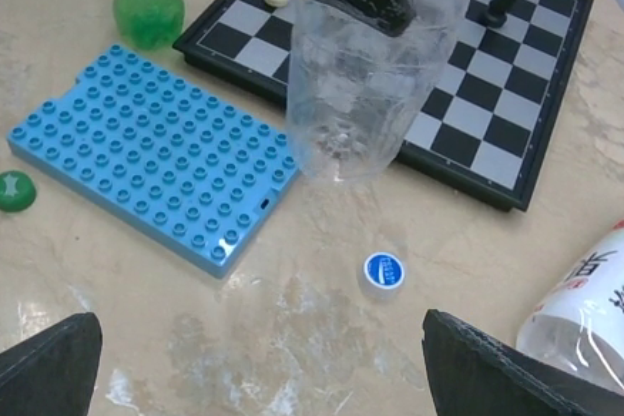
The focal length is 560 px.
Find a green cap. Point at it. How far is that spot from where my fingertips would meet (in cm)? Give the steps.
Where the fingertips would meet: at (259, 325), depth ≈ 14.9 cm
Green cap: at (12, 185), depth ≈ 39.0 cm
Forward = object depth - fingertip depth = 39.0 - 14.9 = 24.1 cm
Right of the fingertips ≈ -17.5 cm
Down from the fingertips ≈ -6.8 cm
Straight-line distance = √(forward² + right² + down²) = √(24.1² + (-17.5)² + (-6.8)²) = 30.5 cm
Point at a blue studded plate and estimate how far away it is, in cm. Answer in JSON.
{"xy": [185, 167], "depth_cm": 40.8}
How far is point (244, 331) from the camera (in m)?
0.372
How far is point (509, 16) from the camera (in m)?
0.541
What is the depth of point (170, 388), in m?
0.347
